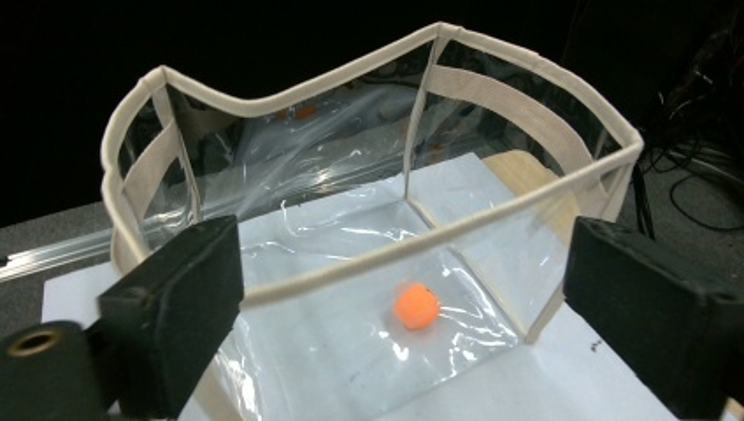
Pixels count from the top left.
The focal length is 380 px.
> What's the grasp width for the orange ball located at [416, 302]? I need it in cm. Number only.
3.9
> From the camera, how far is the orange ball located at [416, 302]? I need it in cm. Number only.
36.0
